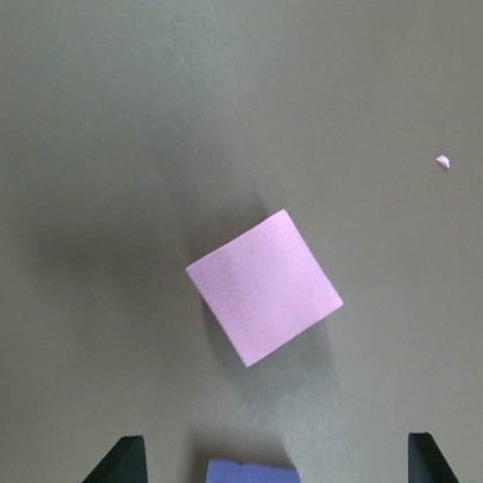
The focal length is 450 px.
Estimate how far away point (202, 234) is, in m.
0.286
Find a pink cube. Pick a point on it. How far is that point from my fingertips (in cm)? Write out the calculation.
Where the fingertips would meet: pixel (277, 439), depth ≈ 16.4 cm
Pink cube: pixel (262, 282), depth ≈ 22.9 cm
Ahead = object depth - fingertip depth = 22.9 - 16.4 = 6.5 cm
Right of the fingertips ≈ -1.2 cm
Down from the fingertips ≈ -5.7 cm
Distance = √(ahead² + right² + down²) = √(6.5² + (-1.2)² + (-5.7)²) = 8.7 cm
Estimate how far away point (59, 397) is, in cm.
26.7
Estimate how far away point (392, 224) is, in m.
0.307
